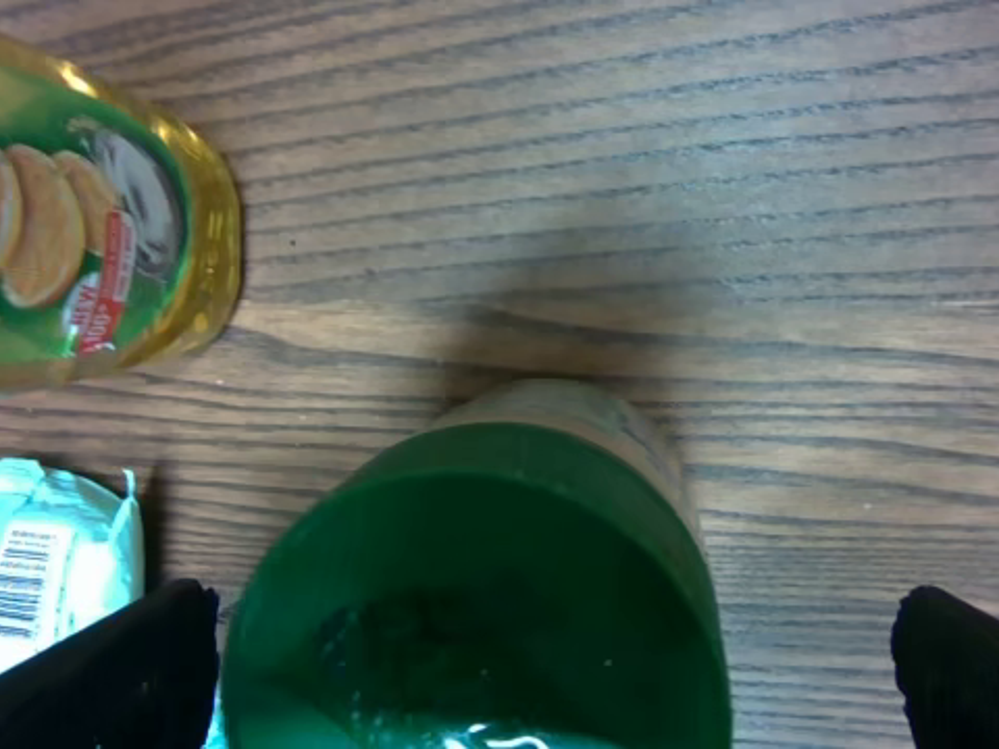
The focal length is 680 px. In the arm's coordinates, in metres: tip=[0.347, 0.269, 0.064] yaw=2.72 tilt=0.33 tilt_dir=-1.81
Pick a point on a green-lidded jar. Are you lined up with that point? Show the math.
Green-lidded jar: at (479, 606)
Spot straight below the gripper: (570, 619)
Offset right in the image ≈ -0.011 m
Offset up in the image ≈ 0.007 m
Image right, in the arm's axes = (cos(yaw), sin(yaw)) = (cos(2.72), sin(2.72)) = (-0.912, 0.409)
Image up, in the arm's axes = (-sin(yaw), cos(yaw)) = (-0.409, -0.912)
Move = offset right · image right + offset up · image up = -0.011 · (-0.912, 0.409) + 0.007 · (-0.409, -0.912) = (0.007, -0.011) m
Target = tip + move = (0.347, 0.269) + (0.007, -0.011) = (0.354, 0.258) m
Distance to move = √(0.007² + (-0.011)²) = 0.013 m
Lined up (within 0.02 m)? 0.013 < 0.02, so yes
